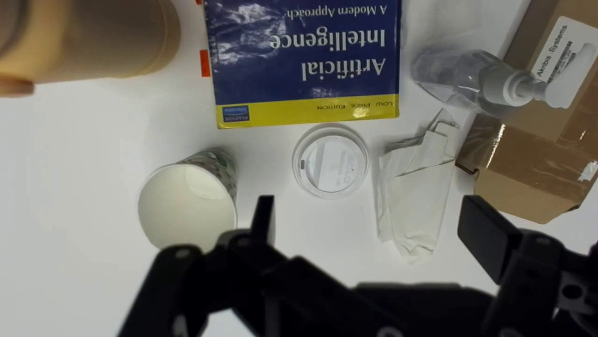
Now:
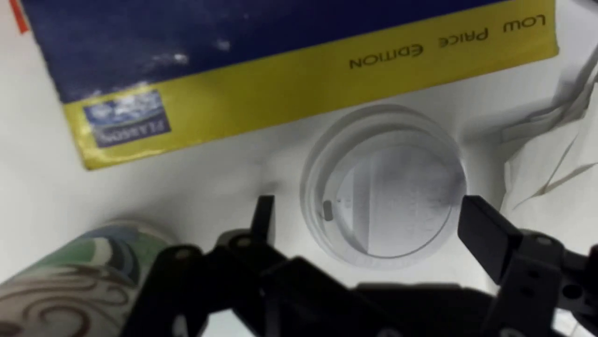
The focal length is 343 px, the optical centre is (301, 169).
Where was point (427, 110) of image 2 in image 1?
[355, 129]
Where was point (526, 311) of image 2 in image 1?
on the gripper
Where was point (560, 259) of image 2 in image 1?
on the gripper
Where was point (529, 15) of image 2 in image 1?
[386, 101]
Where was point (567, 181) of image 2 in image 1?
[414, 172]
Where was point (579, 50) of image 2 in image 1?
[428, 114]
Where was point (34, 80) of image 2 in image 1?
[191, 88]
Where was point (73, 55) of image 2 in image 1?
[223, 89]
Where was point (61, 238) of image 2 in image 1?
[184, 156]
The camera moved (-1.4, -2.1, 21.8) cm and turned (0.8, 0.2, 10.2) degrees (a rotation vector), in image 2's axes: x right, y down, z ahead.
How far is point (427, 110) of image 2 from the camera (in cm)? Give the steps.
In image 1: (355, 129)
Lens distortion: small
Corrected for the turn = (355, 129) rotated by (-0.8, -0.2, -10.2) degrees = (346, 125)
Parallax in x = 346 - 427 = -81 px
Pixels from centre = 346 - 301 = 45 px
Depth = (focal length · move right - pixels from centre · move ahead) / parallax = (343 · (-1.4) - 45 · 21.8) / (-81) = (-480.2 - 981) / (-81) = -1461.2 / (-81) = 18.0 cm
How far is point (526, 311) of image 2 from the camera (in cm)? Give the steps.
In image 1: it moves with the camera, so can't triangulate
Depth by eye ≈ 7.7 cm
